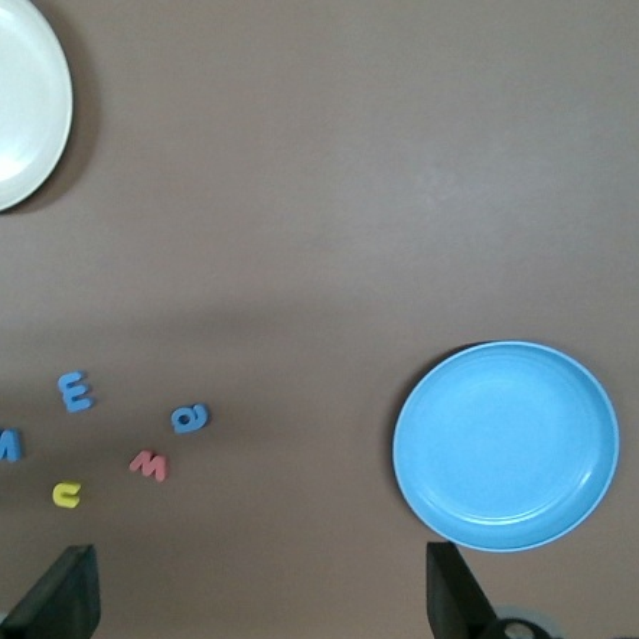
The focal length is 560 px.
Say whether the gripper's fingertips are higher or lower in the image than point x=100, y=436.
Lower
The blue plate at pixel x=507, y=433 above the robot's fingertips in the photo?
Yes
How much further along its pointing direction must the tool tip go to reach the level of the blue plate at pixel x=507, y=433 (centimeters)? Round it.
34 cm
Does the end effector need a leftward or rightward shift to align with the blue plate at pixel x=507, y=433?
Right
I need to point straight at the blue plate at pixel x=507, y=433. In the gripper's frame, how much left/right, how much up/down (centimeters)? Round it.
20 cm right, 6 cm down
